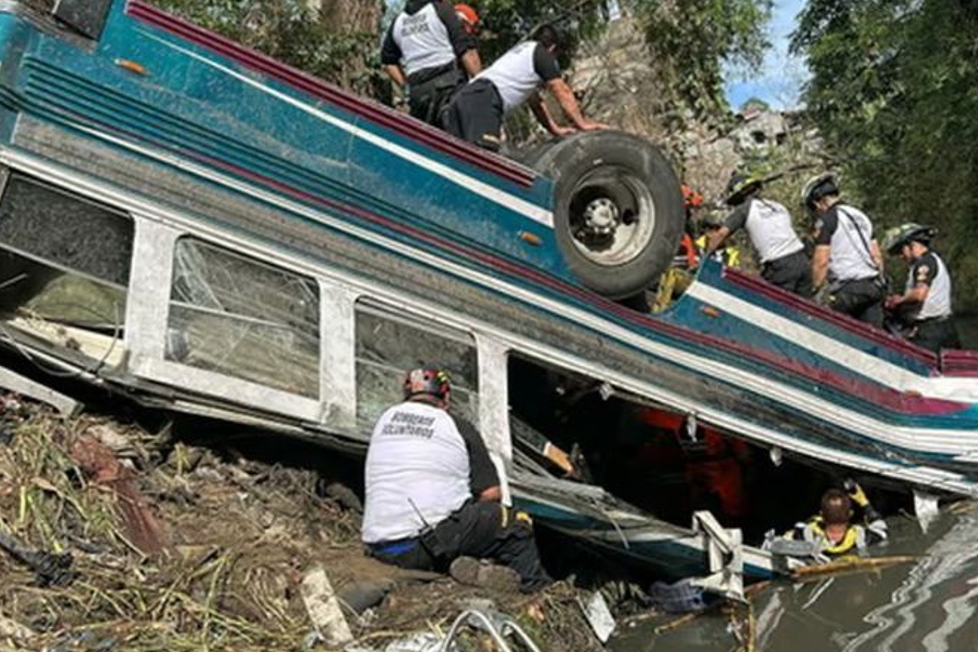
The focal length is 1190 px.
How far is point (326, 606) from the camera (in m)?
4.105
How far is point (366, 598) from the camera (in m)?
4.301
